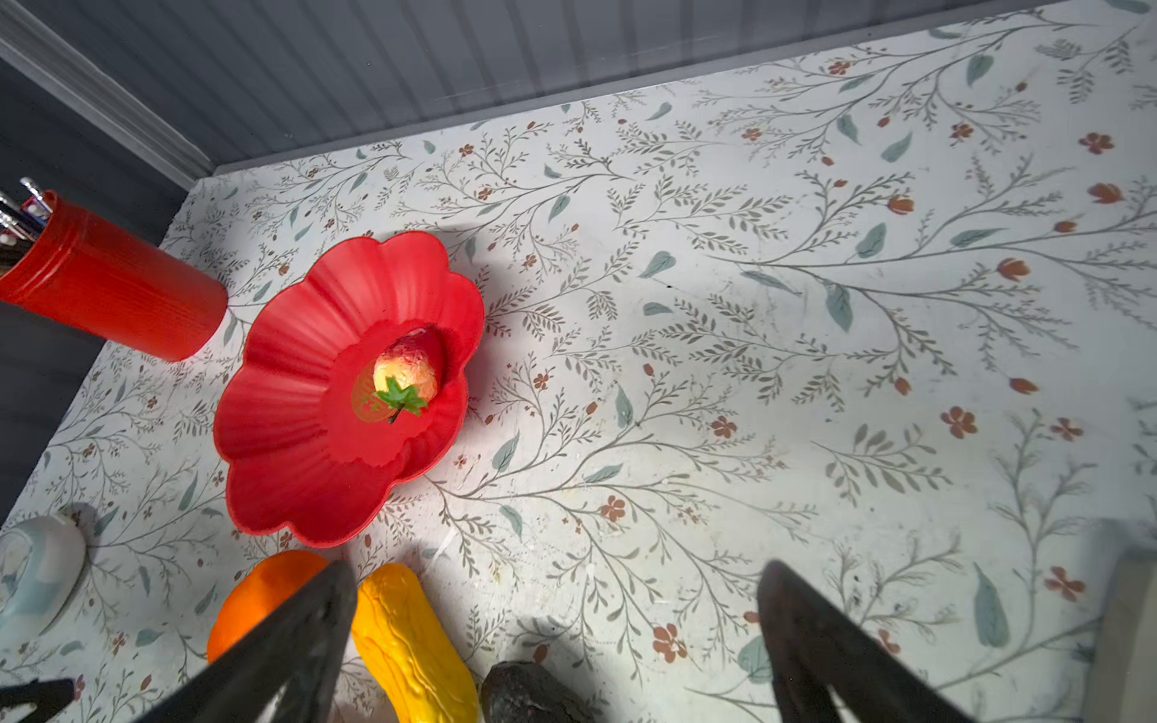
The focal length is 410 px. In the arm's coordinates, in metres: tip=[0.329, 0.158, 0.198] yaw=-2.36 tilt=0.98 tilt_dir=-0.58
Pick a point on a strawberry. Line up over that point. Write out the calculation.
Strawberry: at (407, 367)
Spot straight below the gripper: (643, 578)
Gap right in the picture ≈ -0.160 m
Gap up in the picture ≈ 0.137 m
Picture right, in the arm's axes = (cos(yaw), sin(yaw)) = (cos(-2.36), sin(-2.36)) = (-0.710, -0.704)
Picture up, in the arm's axes = (-sin(yaw), cos(yaw)) = (0.704, -0.710)
Move = gap right · picture right + gap up · picture up = -0.160 · (-0.710, -0.704) + 0.137 · (0.704, -0.710) = (0.210, 0.015) m
Goal = tip + move = (0.329, 0.158) + (0.210, 0.015) = (0.539, 0.173) m
Distance to move = √(0.210² + 0.015²) = 0.211 m
Lined up before moving (within 0.02 m)? 0.211 ≥ 0.02, so no
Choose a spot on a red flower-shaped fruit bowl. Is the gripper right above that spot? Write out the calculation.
Red flower-shaped fruit bowl: at (311, 445)
Spot straight below the gripper: (643, 578)
Gap right in the picture ≈ -0.280 m
Gap up in the picture ≈ 0.101 m
Picture right, in the arm's axes = (cos(yaw), sin(yaw)) = (cos(-2.36), sin(-2.36)) = (-0.710, -0.704)
Picture up, in the arm's axes = (-sin(yaw), cos(yaw)) = (0.704, -0.710)
Move = gap right · picture right + gap up · picture up = -0.280 · (-0.710, -0.704) + 0.101 · (0.704, -0.710) = (0.270, 0.125) m
Goal = tip + move = (0.329, 0.158) + (0.270, 0.125) = (0.599, 0.283) m
Distance to move = √(0.270² + 0.125²) = 0.298 m
Lined up (within 0.02 m)? 0.298 ≥ 0.02, so no
